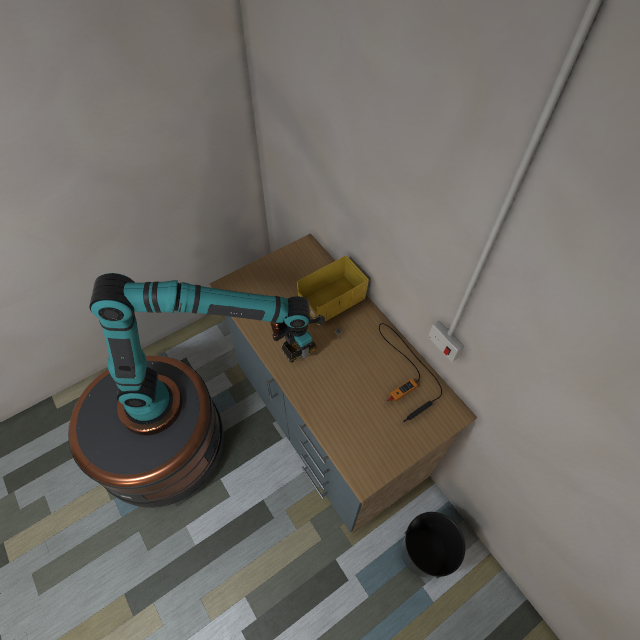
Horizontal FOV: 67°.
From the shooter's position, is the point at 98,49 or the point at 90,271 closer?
the point at 98,49

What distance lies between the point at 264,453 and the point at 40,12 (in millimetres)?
1926

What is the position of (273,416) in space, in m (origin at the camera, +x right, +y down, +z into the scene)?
(-0.232, 0.481, 2.417)

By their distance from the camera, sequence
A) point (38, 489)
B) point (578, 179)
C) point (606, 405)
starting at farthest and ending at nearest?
point (38, 489) > point (606, 405) > point (578, 179)

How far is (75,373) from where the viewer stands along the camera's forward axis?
2561 millimetres

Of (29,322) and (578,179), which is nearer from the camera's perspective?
(578,179)

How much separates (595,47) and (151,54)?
140.8cm

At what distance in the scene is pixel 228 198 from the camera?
2.307 meters

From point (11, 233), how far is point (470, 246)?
163.8cm

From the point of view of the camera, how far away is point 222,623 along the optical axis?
6.628 ft

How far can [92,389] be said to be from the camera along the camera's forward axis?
2.117 metres

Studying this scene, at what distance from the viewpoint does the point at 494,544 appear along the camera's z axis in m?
2.090

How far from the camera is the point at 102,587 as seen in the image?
82.29 inches

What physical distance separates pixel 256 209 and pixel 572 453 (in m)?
1.787

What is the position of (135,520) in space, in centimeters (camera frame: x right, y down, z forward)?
(-85.2, 92.6, 223.9)

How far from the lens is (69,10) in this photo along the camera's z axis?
1.422m

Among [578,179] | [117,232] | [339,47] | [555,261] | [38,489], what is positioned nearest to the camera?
[578,179]

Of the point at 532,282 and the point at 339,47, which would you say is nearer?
the point at 532,282

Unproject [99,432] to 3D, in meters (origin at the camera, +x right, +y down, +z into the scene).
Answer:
(-0.915, 0.467, 2.011)

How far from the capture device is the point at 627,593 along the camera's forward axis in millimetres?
1433

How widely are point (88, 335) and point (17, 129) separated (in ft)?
3.642

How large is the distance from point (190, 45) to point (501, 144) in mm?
1220

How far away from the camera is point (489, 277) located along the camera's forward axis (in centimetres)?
127.3
